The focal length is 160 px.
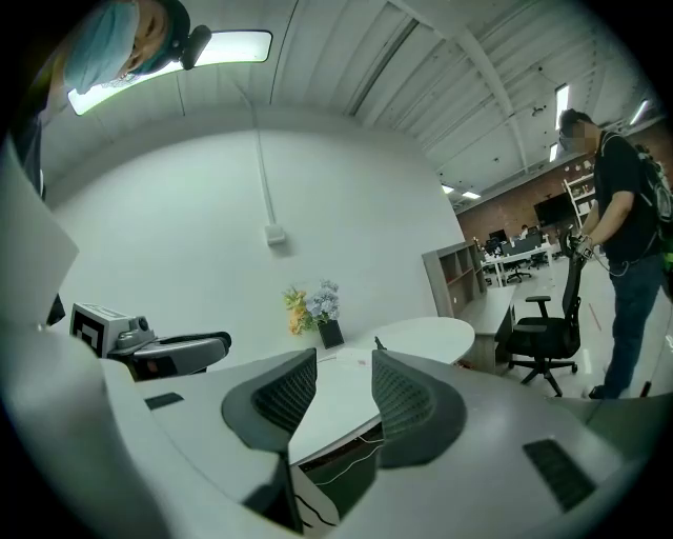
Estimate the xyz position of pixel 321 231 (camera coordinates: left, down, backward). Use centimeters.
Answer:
(10.6, -22.1, -88.5)

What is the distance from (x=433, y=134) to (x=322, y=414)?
3.121 meters

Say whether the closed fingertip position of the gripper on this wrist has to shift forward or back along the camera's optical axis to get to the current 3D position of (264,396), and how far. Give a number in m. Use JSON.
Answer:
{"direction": "back", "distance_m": 0.052}

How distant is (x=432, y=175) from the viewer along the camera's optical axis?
5.547 feet

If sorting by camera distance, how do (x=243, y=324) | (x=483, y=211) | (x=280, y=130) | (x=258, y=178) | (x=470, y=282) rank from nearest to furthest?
1. (x=243, y=324)
2. (x=258, y=178)
3. (x=280, y=130)
4. (x=470, y=282)
5. (x=483, y=211)

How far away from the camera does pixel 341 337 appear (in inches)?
27.15

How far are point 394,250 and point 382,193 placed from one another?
1.562 feet

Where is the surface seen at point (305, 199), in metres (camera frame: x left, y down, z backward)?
(0.203, -0.415, -0.881)

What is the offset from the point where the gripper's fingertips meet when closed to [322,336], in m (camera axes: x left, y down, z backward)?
(0.071, 0.242, -0.565)

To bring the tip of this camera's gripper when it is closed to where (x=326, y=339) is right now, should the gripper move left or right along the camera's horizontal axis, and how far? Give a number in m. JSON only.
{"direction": "left", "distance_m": 0.052}

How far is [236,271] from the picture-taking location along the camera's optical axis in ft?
2.182

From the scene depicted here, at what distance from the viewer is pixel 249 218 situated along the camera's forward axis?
2.401ft

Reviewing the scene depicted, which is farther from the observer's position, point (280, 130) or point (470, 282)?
point (470, 282)

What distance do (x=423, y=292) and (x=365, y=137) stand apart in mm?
1522

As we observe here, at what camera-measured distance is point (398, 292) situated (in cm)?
104.0

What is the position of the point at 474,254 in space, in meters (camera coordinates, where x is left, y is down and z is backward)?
(-1.526, -0.177, -1.476)

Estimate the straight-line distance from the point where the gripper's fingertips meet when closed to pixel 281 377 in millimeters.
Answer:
45

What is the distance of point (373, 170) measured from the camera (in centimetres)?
119.6

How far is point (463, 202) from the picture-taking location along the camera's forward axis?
4126mm

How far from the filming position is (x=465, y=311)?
4.044 feet

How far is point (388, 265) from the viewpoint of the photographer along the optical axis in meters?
1.045

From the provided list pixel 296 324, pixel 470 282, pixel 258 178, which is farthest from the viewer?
pixel 470 282

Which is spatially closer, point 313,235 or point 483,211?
point 313,235

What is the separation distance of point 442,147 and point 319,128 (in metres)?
2.321

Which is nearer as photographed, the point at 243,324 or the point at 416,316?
the point at 243,324

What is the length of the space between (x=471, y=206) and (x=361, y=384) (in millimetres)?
5989

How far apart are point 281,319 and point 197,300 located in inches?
15.92
